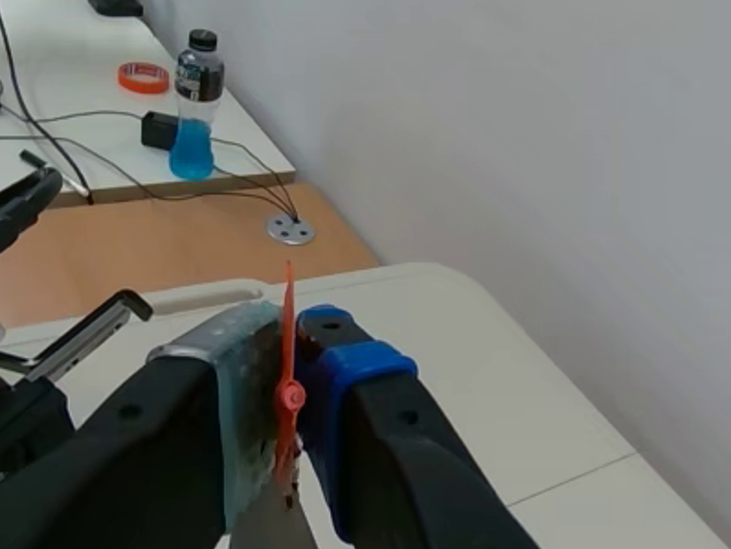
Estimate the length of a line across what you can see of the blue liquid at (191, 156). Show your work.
Physical size ≈ 9.1 cm
Opposite edges: (191, 120), (191, 179)
Size in the image = 179 - 120 = 59 px
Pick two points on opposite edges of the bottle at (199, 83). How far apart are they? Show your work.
Physical size ≈ 23.0 cm
Opposite edges: (192, 179), (203, 29)
Size in the image = √((203 - 192)² + (179 - 29)²) = 150 px
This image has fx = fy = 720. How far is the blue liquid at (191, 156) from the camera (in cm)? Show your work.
Distance = focal length · physical size / size in the image = 720 · 9.1 / 59 = 111.1 cm
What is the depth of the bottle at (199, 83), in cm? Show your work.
Distance = focal length · physical size / size in the image = 720 · 23.0 / 150 = 110.4 cm
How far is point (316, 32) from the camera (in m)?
1.119
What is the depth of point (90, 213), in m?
1.020
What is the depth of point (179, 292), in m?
0.626
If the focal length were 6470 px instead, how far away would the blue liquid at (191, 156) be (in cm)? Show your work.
Distance = focal length · physical size / size in the image = 6470 · 9.1 / 59 = 997.9 cm
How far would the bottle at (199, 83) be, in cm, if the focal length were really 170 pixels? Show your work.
Distance = focal length · physical size / size in the image = 170 · 23.0 / 150 = 26.1 cm
